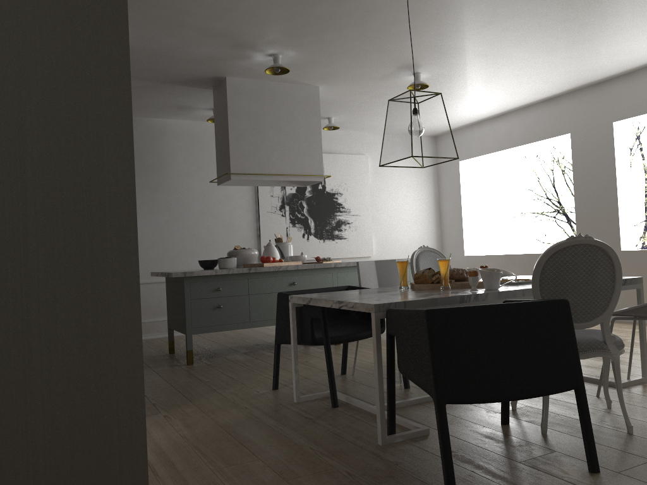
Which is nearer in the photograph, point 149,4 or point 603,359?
point 603,359

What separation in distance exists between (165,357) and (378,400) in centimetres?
288

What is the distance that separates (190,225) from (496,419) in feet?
14.5

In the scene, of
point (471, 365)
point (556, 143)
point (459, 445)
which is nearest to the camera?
point (471, 365)

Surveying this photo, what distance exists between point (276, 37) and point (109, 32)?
138 inches

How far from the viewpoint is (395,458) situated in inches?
84.9

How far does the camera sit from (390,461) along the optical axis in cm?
213

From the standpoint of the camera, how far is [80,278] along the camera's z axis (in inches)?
27.4

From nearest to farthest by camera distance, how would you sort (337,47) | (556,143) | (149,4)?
(149,4)
(337,47)
(556,143)

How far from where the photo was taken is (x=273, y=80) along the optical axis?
4999 millimetres

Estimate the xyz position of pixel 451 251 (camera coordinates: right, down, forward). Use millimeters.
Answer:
(1749, 117, 7661)

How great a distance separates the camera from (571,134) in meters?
5.91

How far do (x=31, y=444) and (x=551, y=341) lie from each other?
5.79ft

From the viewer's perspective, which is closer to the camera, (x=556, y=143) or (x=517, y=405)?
(x=517, y=405)

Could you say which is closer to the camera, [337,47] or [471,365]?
[471,365]

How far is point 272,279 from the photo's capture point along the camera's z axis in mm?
4646

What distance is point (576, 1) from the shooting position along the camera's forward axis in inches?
145

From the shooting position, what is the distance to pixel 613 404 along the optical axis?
8.90 ft

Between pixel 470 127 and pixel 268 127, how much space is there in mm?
3322

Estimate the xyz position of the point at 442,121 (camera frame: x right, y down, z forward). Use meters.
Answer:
(1.48, -1.50, 6.95)

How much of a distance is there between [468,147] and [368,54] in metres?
3.23

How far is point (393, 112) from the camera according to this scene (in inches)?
119

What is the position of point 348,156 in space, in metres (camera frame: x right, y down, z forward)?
(0.32, -1.10, 7.15)
